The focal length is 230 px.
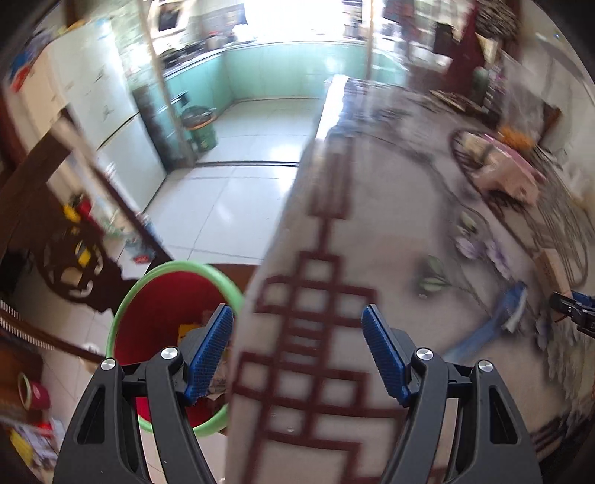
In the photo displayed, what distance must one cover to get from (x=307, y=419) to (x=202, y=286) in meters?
0.238

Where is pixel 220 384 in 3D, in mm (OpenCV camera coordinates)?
(-122, 211, 301)

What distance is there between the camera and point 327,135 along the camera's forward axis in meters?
0.327

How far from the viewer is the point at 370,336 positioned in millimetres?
102

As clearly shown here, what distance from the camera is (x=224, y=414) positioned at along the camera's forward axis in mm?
187

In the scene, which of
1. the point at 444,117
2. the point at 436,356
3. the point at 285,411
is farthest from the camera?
the point at 444,117

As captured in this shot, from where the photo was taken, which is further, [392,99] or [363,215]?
[392,99]

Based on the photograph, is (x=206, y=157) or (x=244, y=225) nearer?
(x=244, y=225)

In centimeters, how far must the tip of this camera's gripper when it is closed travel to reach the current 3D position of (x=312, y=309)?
5.4

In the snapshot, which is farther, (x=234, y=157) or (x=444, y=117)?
(x=234, y=157)

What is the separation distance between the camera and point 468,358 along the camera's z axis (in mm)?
142

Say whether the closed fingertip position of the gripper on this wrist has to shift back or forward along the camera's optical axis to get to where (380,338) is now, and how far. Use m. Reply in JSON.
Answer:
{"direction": "back", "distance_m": 0.042}

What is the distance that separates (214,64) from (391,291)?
2650 mm

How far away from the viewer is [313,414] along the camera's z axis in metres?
0.134

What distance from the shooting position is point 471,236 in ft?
0.690

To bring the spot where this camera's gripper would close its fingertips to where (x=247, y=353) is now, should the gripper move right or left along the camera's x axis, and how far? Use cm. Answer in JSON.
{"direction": "left", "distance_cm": 4.0}

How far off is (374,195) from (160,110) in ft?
5.522

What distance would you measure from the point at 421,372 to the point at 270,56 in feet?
9.077

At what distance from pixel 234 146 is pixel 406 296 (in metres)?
1.853

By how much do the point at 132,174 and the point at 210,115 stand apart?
768 mm

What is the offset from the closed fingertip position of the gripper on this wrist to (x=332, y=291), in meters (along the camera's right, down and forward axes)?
(0.029, -0.001, 0.059)

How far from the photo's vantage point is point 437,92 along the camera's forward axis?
469mm

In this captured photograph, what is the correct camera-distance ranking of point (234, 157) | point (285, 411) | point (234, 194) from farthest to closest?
point (234, 157) > point (234, 194) > point (285, 411)

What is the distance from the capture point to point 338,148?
304 millimetres

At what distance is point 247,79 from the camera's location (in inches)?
80.96

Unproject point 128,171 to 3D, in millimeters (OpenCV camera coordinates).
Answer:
(-1102, -514, 1115)

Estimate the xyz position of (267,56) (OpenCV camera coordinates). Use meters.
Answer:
(-0.332, -2.096, 1.789)
